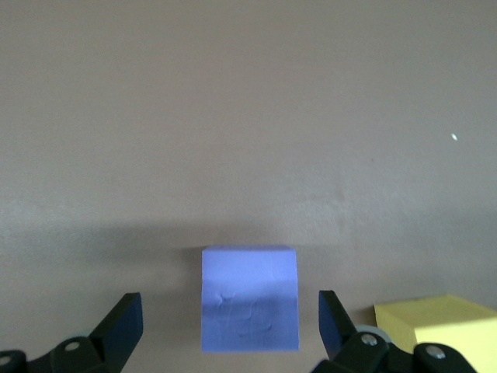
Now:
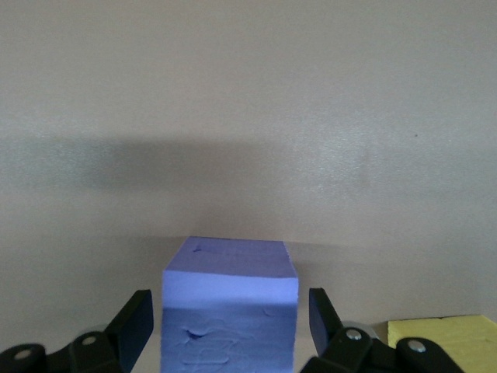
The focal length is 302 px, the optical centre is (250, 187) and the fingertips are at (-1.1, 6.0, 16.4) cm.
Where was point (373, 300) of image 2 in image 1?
[360, 287]
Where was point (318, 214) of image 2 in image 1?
[308, 222]
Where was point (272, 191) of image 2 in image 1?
[271, 207]
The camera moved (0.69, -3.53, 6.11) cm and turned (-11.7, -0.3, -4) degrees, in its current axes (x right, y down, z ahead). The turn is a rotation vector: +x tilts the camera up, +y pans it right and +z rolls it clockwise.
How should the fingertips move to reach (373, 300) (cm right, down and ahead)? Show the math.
In image 1: (360, 287)
Lens distortion: small
Corrected for the turn = (360, 287) rotated by (11.7, 0.3, 4) degrees = (352, 229)
Disparity in y = 229 − 300 = -71 px
Pixels from centre = 229 − 187 = 42 px
Depth = (focal length × move down − pixels from centre × move ahead) / disparity = (302 × (-3.53) − 42 × 6.11) / (-71) = (-1066.06 − 256.62) / (-71) = -1322.68 / (-71) = 18.6 cm
Right of the camera = (x − centre x) × depth / focal length = (373 − 250) × 18.6 / 302 = 7.6 cm
Down from the camera = (y − centre y) × depth / focal length = (300 − 187) × 18.6 / 302 = 7.0 cm
Offset = (right, down, depth) − fingertips = (7.6, 7.0, 18.6) − (-1.1, 6.0, 16.4) = (8.7, 1.0, 2.2) cm
Between the fingers? no
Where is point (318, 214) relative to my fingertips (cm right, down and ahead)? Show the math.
In image 1: (308, 222)
Lens distortion: small
Corrected for the turn = (308, 222) rotated by (11.7, 0.3, 4) degrees = (309, 164)
Disparity in y = 164 − 214 = -50 px
Pixels from centre = 164 − 187 = -23 px
Depth = (focal length × move down − pixels from centre × move ahead) / disparity = (302 × (-3.53) − (-23) × 6.11) / (-50) = (-1066.06 − (-140.53)) / (-50) = -925.53 / (-50) = 18.5 cm
Right of the camera = (x − centre x) × depth / focal length = (318 − 250) × 18.5 / 302 = 4.2 cm
Down from the camera = (y − centre y) × depth / focal length = (214 − 187) × 18.5 / 302 = 1.7 cm
Offset = (right, down, depth) − fingertips = (4.2, 1.7, 18.5) − (-1.1, 6.0, 16.4) = (5.3, -4.3, 2.1) cm
Between the fingers? no
